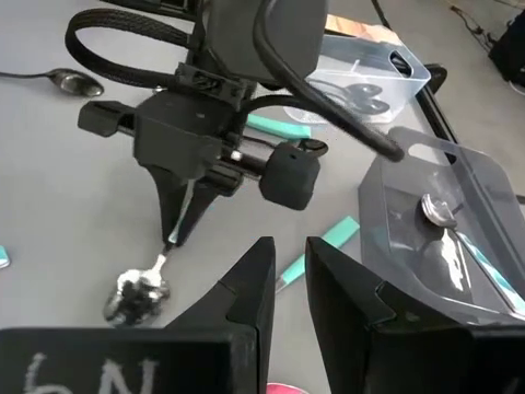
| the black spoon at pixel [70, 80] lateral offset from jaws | 22.5 centimetres left |
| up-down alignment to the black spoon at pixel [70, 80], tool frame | 3.6 centimetres up |
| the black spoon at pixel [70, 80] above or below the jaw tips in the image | above |
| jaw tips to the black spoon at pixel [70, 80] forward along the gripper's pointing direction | 31.3 centimetres |
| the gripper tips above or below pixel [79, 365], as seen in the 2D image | above |
